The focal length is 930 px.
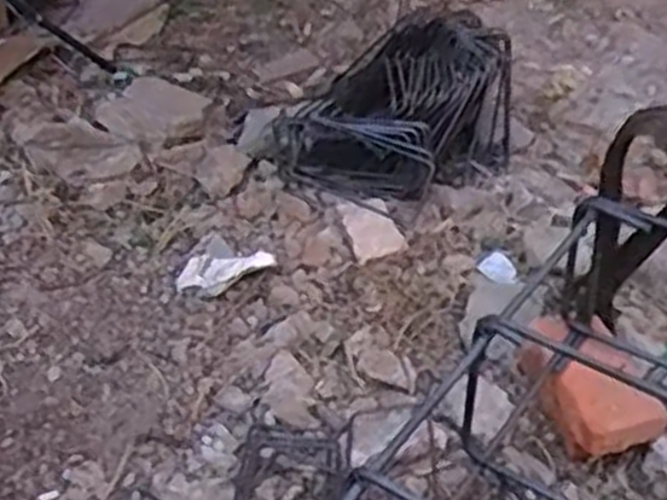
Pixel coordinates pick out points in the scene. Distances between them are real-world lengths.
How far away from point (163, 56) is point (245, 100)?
0.25 metres

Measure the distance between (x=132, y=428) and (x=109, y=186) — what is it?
0.47m

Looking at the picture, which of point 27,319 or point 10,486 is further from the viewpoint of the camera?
point 27,319

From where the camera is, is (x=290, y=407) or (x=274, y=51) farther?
(x=274, y=51)

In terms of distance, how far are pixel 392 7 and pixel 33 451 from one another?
1.19 meters

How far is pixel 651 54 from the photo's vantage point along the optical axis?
1.71 metres

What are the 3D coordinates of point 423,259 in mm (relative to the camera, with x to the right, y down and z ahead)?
(120, 12, 1265)

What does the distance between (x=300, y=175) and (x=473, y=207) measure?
0.25 m

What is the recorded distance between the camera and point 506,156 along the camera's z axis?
57.91 inches

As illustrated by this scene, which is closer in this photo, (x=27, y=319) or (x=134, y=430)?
(x=134, y=430)

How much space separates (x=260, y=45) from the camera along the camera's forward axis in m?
1.77

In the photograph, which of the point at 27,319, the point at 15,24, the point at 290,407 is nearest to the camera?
the point at 290,407

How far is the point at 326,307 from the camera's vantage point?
1173 millimetres

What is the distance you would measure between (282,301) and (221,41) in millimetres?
778

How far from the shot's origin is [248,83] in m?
1.67

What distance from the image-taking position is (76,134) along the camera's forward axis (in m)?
1.44

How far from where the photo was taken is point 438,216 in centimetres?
133.5

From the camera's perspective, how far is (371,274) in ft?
4.04

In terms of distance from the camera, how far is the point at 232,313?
115.0cm

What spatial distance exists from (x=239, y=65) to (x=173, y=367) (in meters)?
0.79

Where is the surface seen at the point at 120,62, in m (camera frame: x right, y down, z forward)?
(-0.397, -0.351, 1.720)

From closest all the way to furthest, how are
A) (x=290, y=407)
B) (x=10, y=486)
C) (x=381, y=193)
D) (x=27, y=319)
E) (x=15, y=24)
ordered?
(x=10, y=486)
(x=290, y=407)
(x=27, y=319)
(x=381, y=193)
(x=15, y=24)

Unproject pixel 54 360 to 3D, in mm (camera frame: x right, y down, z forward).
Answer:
(-325, 129, 1066)
